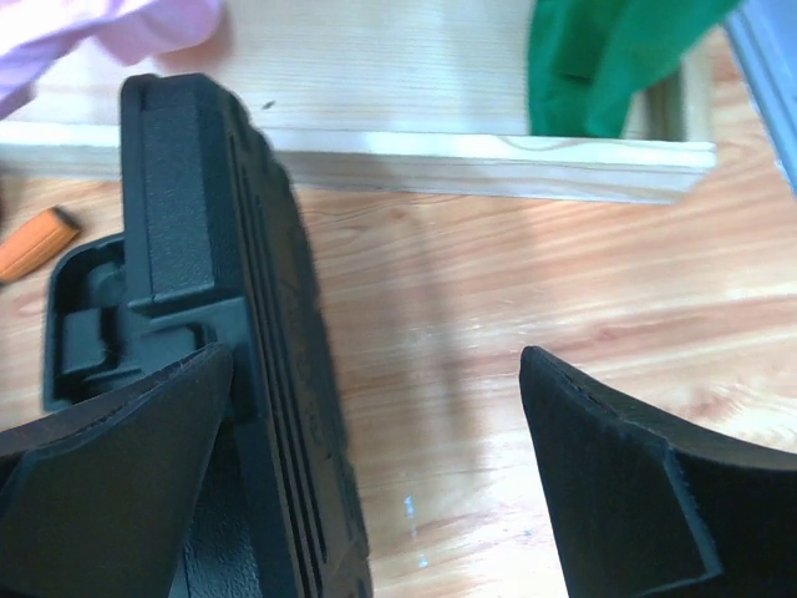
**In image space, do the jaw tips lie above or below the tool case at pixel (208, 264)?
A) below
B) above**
A

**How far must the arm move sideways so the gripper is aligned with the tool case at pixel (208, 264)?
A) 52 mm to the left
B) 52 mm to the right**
A

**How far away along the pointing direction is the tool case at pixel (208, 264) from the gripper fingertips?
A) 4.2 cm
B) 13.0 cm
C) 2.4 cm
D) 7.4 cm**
C

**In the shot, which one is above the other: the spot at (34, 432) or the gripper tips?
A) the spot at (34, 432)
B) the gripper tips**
B

